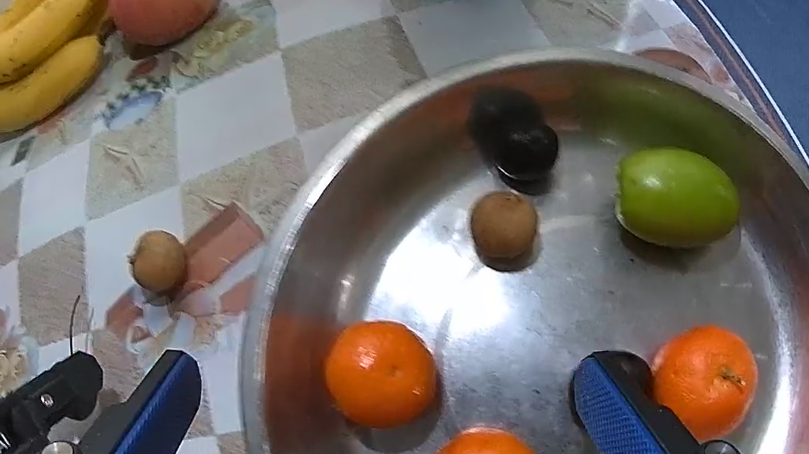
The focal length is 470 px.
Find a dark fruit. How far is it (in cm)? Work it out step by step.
Location: (512, 144)
Opposite edges: (492, 157), (558, 149)
Size in pixels = sqrt((558 - 492)^2 + (157 - 149)^2) = 66 px
True size ≈ 2.6 cm
Distance from the camera = focal length * true size / size in pixels = 470 * 2.6 / 66 = 18.5 cm
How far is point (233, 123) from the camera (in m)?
0.224
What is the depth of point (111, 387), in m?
0.185
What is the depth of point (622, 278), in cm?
16.2
